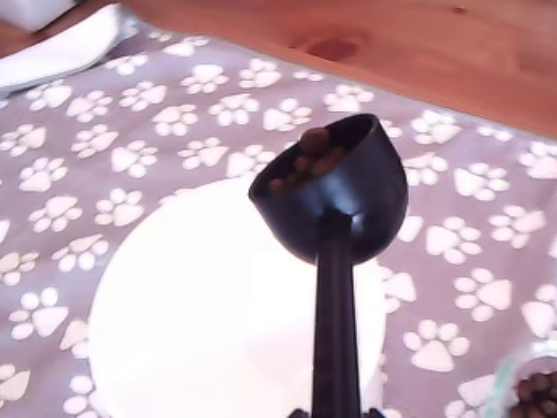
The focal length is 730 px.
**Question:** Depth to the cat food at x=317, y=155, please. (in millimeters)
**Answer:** 220 millimeters.

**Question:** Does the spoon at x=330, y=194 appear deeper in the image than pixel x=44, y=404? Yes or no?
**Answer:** No.

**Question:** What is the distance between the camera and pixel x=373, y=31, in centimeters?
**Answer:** 56.9 centimeters.

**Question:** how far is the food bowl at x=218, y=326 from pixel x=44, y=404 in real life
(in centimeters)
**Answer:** 10.5 centimeters.

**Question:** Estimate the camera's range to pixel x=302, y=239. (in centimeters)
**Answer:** 19.9 centimeters.

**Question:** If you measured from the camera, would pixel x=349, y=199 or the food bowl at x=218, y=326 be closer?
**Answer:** Pixel x=349, y=199.

